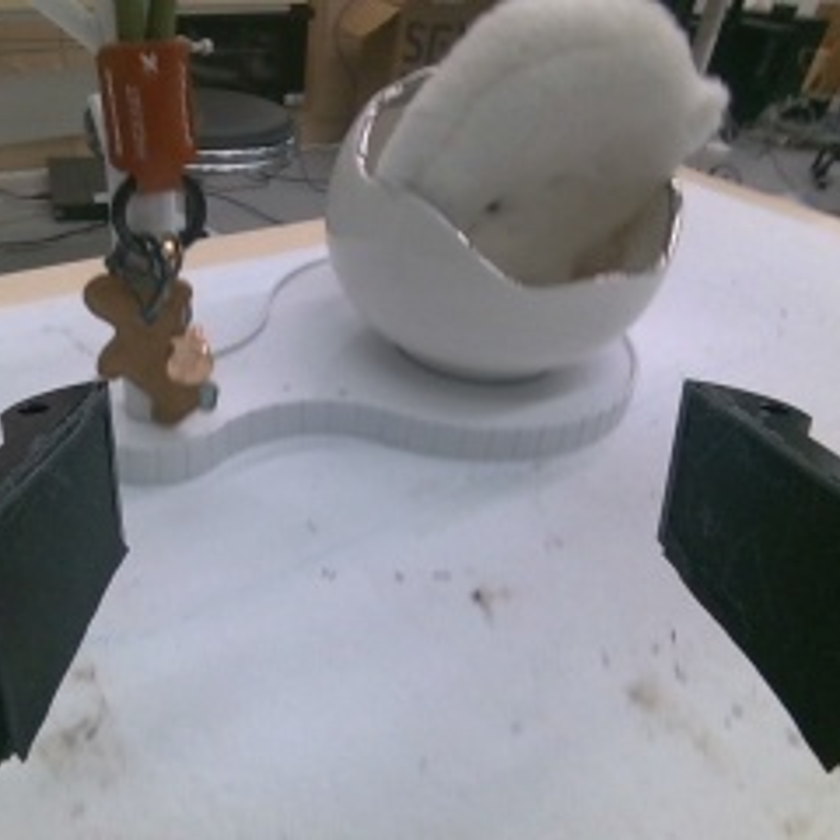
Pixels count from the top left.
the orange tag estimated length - 39 mm
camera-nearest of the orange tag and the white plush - the orange tag
